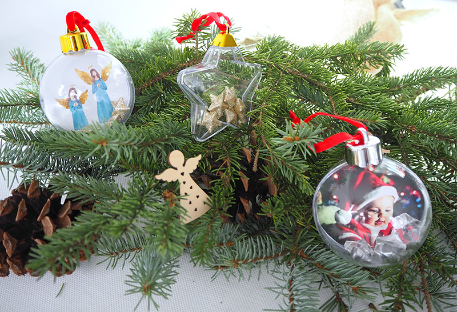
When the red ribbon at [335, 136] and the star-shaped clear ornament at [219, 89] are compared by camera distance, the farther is the star-shaped clear ornament.
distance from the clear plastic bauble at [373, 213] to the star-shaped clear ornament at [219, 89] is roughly 155 millimetres
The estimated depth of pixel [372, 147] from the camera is 329 millimetres.
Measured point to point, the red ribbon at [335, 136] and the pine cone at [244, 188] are 83 millimetres apart.
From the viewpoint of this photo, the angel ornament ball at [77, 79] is 402 millimetres away.
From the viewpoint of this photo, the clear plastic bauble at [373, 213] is 329 millimetres away.
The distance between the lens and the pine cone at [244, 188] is 382 millimetres.
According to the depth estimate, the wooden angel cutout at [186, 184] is 355 millimetres from the camera.
